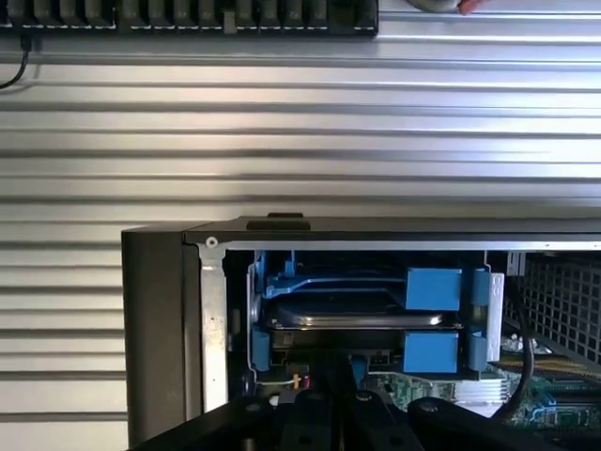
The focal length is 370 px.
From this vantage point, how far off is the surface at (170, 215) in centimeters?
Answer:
Somewhere near 32.9 centimetres.
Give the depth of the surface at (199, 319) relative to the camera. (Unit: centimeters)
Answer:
16.2 centimetres from the camera.
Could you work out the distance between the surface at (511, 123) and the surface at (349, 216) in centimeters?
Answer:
It comes to 16.8 centimetres.
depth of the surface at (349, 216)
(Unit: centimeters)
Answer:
Somewhere near 33.3 centimetres.
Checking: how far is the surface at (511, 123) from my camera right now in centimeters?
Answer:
33.0 centimetres or so.
